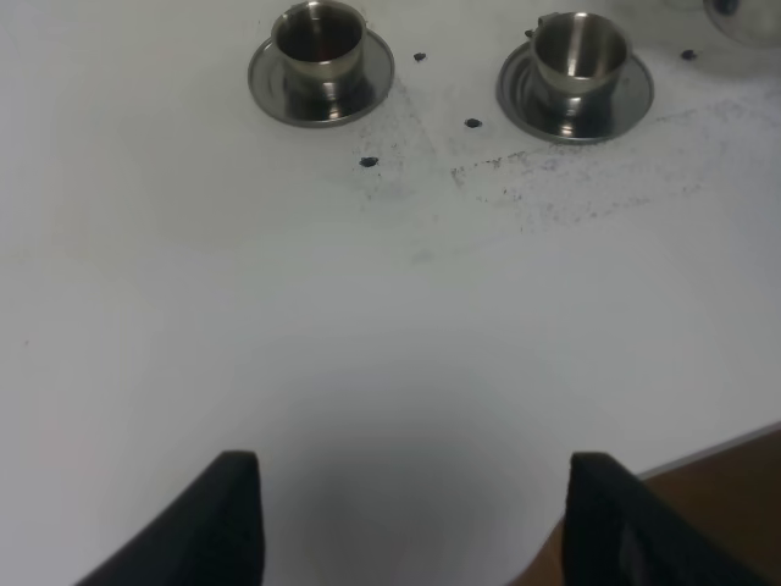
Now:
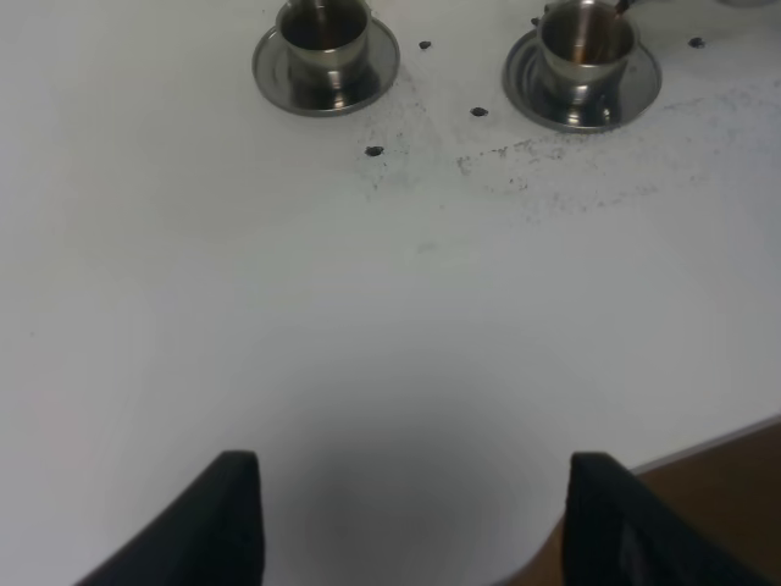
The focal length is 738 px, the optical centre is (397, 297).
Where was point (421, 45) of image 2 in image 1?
[416, 57]
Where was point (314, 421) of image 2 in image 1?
[309, 431]
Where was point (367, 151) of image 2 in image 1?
[362, 162]
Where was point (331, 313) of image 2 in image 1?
[326, 322]
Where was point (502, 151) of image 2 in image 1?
[496, 163]
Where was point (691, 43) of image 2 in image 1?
[683, 55]
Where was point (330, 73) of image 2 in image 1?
[325, 85]
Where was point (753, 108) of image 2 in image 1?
[745, 119]
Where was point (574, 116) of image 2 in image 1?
[567, 128]
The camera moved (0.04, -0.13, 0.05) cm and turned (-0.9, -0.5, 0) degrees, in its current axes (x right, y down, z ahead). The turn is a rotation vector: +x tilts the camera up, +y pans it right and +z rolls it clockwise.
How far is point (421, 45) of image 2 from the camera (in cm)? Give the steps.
Match in image 1: (416, 57)
Lens distortion: small
With the camera's turn undone = (416, 57) rotated by (0.9, 0.5, 0) degrees = (423, 44)
Shift in x = 423 − 421 = 2 px, too small to triangulate
Estimated depth ≈ 50.3 cm
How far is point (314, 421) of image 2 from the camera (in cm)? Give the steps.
Match in image 1: (309, 431)
Lens distortion: small
With the camera's turn undone = (309, 431) rotated by (0.9, 0.5, 0) degrees = (316, 419)
Shift in x = 316 − 314 = 2 px, too small to triangulate
Estimated depth ≈ 36.8 cm
